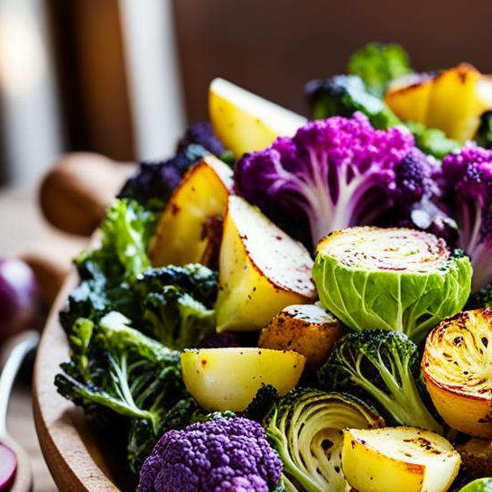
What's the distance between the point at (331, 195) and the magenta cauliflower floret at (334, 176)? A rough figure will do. 7 mm
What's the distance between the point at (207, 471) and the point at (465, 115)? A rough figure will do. 241 mm
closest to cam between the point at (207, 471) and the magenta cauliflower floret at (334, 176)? the point at (207, 471)
